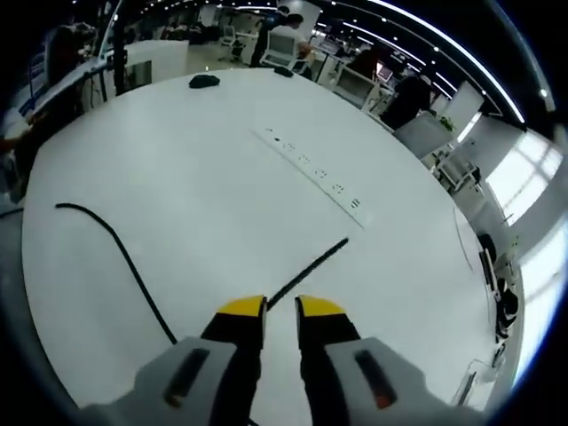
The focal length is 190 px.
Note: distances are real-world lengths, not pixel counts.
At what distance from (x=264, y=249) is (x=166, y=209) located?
0.140m

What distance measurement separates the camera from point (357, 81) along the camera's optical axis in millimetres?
1487

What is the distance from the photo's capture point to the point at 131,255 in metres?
0.165

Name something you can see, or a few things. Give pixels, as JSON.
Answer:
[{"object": "cable", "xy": [312, 265]}]

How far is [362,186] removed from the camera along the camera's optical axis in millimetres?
357

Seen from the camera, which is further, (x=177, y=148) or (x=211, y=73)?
(x=211, y=73)

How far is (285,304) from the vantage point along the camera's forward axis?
0.194 meters

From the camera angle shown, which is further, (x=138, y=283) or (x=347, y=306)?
(x=347, y=306)

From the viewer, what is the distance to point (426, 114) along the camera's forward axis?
85.5 centimetres

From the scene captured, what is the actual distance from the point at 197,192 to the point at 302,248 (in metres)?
0.162

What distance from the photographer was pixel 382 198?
1.178 feet

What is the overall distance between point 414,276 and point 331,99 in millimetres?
690

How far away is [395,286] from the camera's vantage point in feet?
0.815

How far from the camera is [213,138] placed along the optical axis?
0.309m

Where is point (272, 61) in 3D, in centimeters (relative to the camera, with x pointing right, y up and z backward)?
(-14.0, 187.0, -171.5)

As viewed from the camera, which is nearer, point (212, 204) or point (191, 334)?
point (191, 334)

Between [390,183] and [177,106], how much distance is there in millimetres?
554

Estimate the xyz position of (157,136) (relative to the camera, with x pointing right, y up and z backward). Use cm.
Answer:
(-24.0, 15.0, -27.5)
